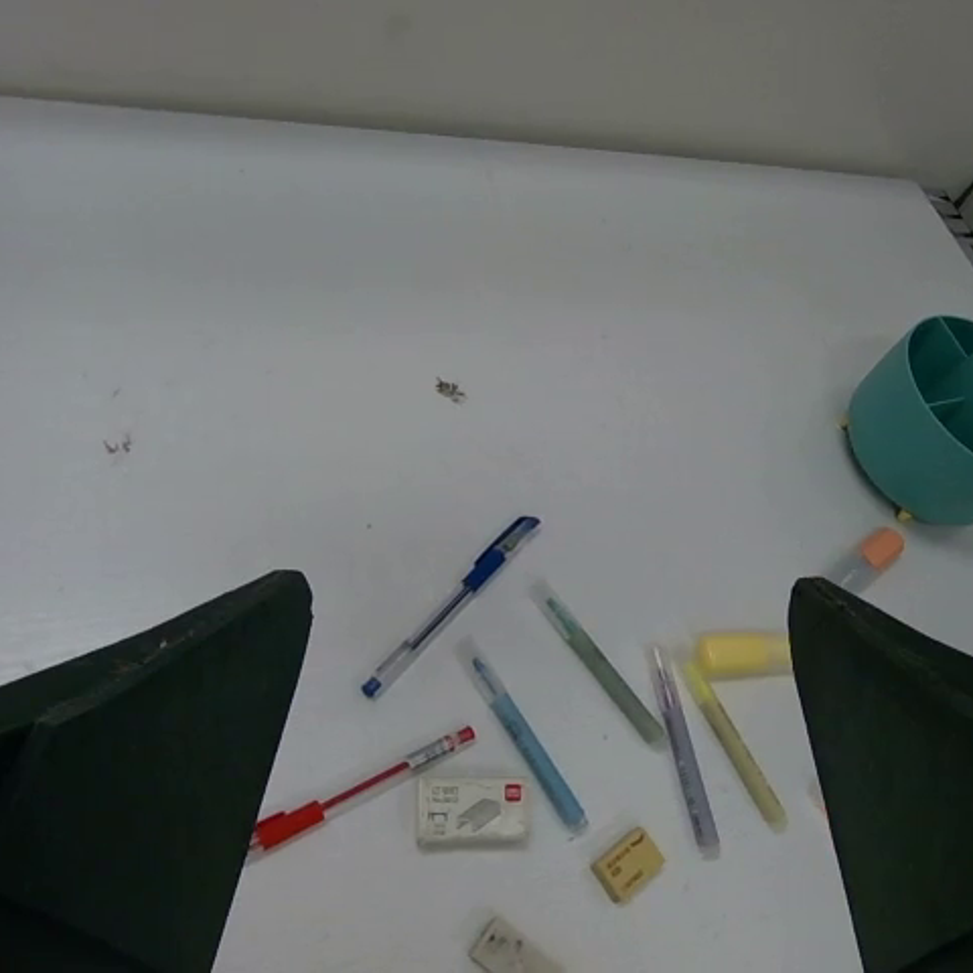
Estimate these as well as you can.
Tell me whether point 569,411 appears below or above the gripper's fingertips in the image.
above
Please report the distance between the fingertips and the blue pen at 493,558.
32.4 centimetres
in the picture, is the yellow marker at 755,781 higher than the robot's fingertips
no
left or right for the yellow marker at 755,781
right
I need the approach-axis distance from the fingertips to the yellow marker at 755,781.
8.3 centimetres
